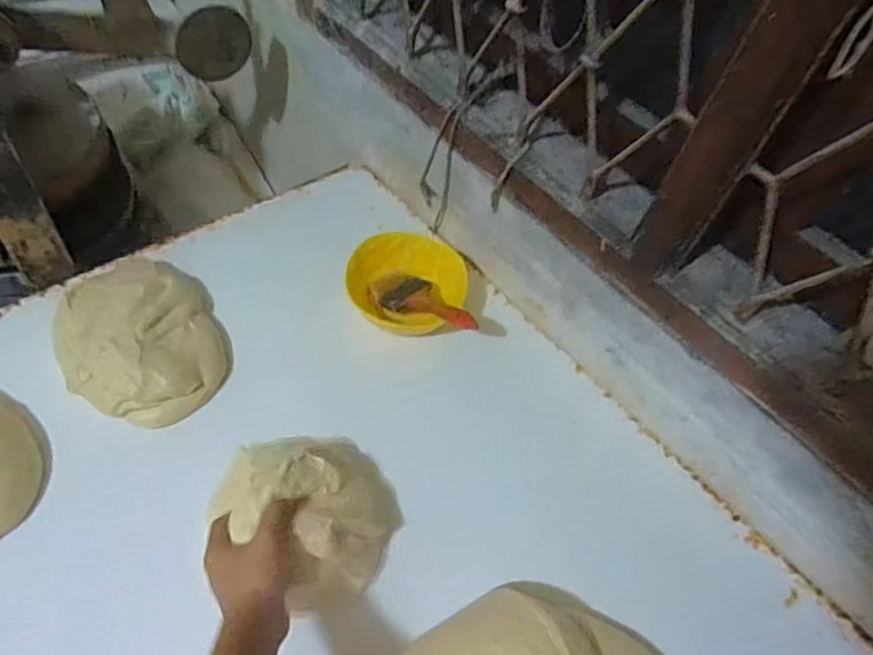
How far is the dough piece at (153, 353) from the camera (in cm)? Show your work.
Edges: (52, 342), (231, 343)
Actual size ≈ 21.8 cm
Apparent size = √((231 − 52)² + (343 − 342)²) = 179 px
Focal length ≈ 610 px
Depth = focal length × actual size / apparent size = 610 × 21.8 / 179 = 74.3 cm
